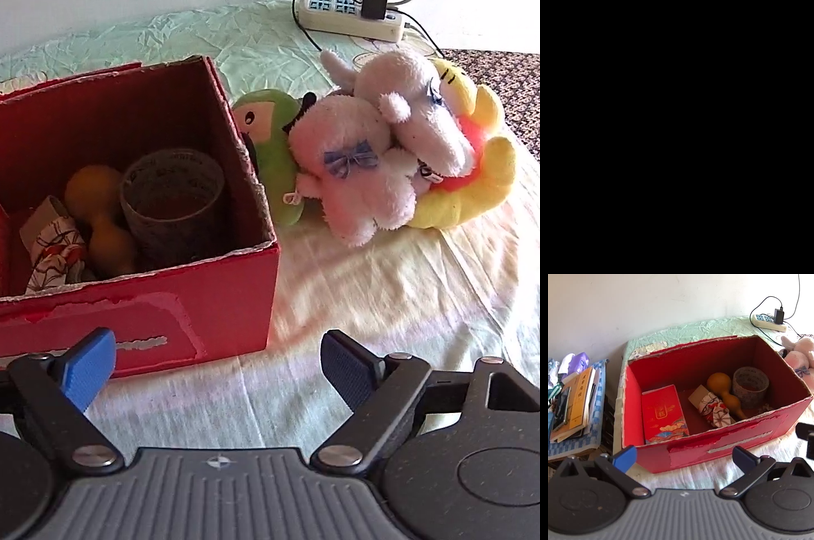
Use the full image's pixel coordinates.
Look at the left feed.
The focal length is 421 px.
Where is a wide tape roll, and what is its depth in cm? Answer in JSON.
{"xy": [174, 193], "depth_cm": 34.9}
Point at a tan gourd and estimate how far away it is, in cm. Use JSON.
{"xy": [101, 214], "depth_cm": 30.7}
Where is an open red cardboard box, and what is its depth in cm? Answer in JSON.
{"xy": [50, 322], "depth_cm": 18.8}
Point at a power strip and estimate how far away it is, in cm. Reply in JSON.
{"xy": [348, 12], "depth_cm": 51.6}
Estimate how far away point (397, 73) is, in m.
0.265
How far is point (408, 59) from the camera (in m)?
0.264
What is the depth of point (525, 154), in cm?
37.8
